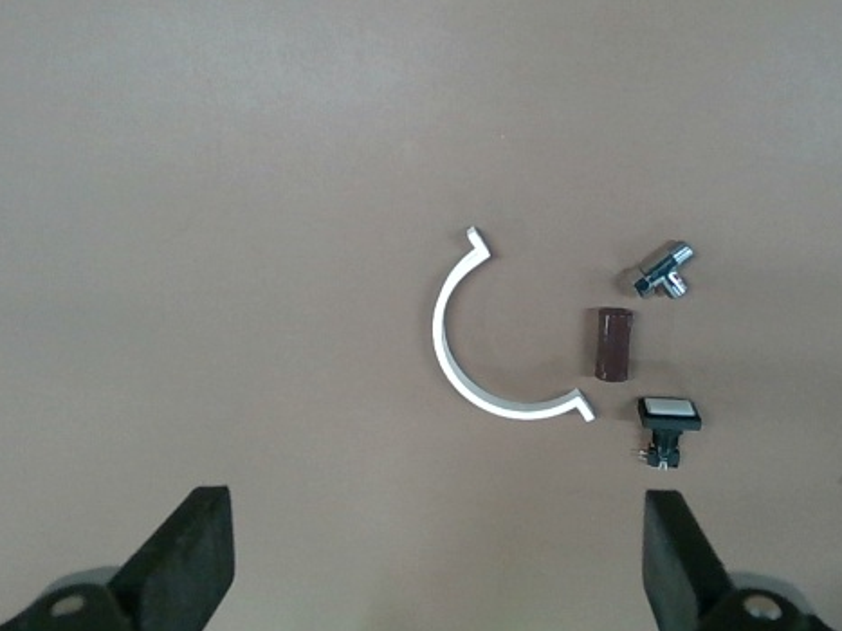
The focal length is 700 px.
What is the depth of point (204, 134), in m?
0.61
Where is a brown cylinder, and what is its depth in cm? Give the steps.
Location: (613, 321)
Edge pixels: (611, 381), (616, 309)
Size in pixels = √((616 - 611)² + (381 - 309)²) = 72 px
True size ≈ 6.4 cm
Distance = focal length × true size / size in pixels = 700 × 6.4 / 72 = 62.2 cm
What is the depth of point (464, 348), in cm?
63.6
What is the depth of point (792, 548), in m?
0.65
